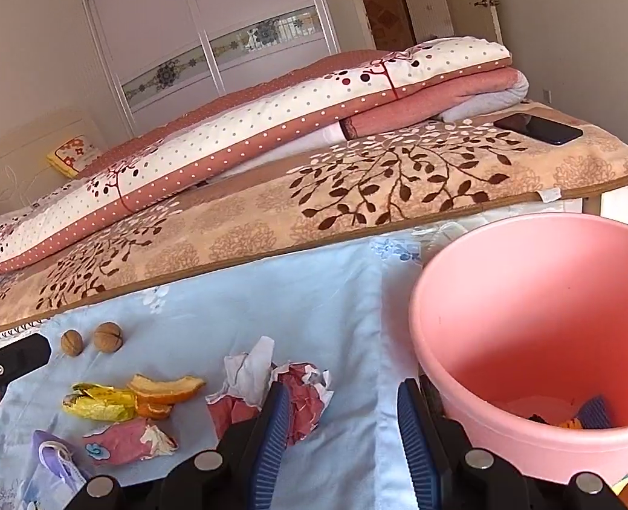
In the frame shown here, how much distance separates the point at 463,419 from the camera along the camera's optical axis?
16.9 cm

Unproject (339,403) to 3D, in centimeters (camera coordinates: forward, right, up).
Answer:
(22.4, 1.6, -9.4)

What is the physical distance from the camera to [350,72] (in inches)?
24.78

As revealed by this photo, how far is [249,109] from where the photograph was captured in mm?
684

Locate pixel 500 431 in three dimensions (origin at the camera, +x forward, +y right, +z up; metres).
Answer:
(0.147, 0.088, -0.083)

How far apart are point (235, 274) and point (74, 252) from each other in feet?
1.972

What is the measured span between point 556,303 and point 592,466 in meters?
0.201

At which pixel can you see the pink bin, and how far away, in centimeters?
(567,335), 30.3 centimeters

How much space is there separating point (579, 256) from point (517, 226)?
67mm

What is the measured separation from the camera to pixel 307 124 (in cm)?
66.8

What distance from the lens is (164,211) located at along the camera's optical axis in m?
0.710

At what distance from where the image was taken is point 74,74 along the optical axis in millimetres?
2045

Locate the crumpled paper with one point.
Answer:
(295, 386)

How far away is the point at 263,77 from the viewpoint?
2492 mm

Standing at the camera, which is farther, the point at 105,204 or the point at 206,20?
the point at 206,20

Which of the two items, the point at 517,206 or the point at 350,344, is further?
the point at 517,206

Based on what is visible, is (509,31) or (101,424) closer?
(101,424)

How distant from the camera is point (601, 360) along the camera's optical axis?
0.908ft

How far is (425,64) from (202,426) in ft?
2.119
